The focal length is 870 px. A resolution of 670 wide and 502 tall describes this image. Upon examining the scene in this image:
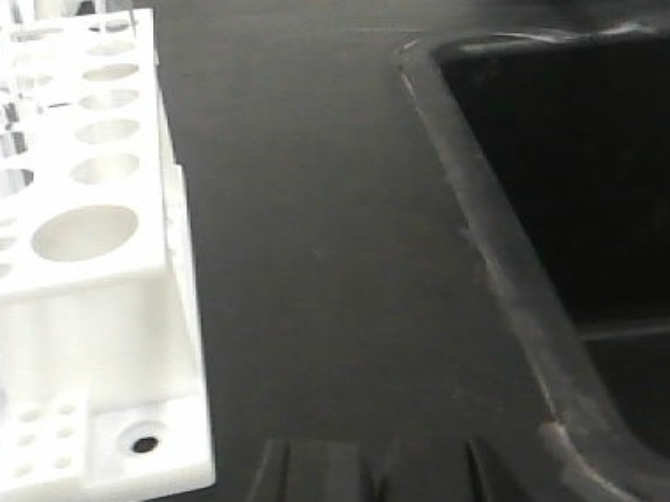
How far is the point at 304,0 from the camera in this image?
74.6 centimetres

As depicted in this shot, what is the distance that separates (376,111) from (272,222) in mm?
140

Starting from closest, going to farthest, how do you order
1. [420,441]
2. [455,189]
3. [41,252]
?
1. [41,252]
2. [420,441]
3. [455,189]

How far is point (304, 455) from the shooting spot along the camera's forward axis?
4.30 inches

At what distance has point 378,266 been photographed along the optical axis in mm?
406

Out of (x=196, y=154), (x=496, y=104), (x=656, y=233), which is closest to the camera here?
(x=196, y=154)

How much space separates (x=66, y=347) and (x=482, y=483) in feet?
0.73

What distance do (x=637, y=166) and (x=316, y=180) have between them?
0.32m

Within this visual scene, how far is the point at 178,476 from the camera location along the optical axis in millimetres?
298

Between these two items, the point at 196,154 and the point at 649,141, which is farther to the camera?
the point at 649,141

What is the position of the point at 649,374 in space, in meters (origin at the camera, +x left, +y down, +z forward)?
(-0.270, 0.106, 0.736)

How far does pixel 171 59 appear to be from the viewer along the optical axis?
0.66 meters

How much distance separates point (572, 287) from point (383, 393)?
0.45 m

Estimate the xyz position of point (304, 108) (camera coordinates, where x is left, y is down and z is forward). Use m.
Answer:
(0.019, -0.092, 0.565)

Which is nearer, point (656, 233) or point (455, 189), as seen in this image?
point (455, 189)

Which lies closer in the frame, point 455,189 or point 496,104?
point 455,189

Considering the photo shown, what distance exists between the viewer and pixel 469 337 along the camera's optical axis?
1.172ft

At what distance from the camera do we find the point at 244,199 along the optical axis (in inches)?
18.52

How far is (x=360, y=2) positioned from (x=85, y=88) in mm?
422

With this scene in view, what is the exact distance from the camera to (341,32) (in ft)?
2.22

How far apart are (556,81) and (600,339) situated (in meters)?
0.24

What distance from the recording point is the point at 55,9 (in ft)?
2.12

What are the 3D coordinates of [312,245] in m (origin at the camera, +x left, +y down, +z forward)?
(0.010, -0.002, 0.426)
